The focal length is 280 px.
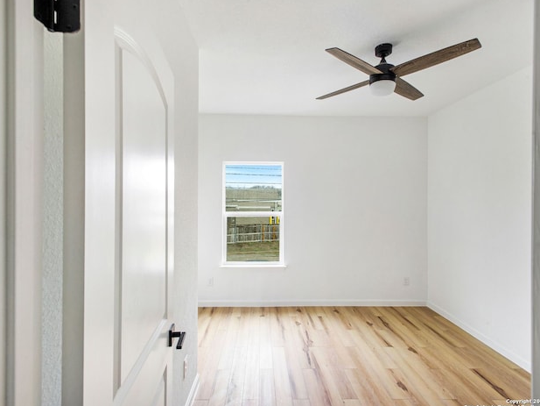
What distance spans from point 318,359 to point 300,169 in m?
2.32

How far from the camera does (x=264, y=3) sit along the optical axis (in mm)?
1618

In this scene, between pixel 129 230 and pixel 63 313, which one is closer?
pixel 63 313

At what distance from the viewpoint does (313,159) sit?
3903mm

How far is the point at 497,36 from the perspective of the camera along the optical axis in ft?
6.43

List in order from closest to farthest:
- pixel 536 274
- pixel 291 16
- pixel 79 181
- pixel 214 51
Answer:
pixel 79 181 < pixel 536 274 < pixel 291 16 < pixel 214 51

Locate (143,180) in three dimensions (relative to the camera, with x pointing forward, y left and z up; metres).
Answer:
(0.82, 0.38, 0.07)

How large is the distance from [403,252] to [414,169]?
45.9 inches

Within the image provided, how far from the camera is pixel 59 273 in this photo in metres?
0.52

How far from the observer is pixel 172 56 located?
1522mm

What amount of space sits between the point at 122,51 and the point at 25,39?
0.32 m

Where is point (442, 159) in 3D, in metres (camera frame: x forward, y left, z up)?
(3.60, -2.23, 0.57)

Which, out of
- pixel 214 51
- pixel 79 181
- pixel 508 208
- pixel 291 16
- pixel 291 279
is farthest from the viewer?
pixel 291 279

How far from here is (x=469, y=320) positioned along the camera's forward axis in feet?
10.1

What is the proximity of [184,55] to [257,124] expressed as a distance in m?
2.16

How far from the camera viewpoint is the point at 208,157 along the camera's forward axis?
151 inches

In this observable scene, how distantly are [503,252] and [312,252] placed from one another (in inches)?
81.3

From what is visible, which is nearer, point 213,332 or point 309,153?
point 213,332

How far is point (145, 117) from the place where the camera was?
831mm

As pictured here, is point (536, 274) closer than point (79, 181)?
No

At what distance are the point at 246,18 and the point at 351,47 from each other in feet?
2.75

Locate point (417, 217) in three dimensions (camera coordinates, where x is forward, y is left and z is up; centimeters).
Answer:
(393, -207, -20)

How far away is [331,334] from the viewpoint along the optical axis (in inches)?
119
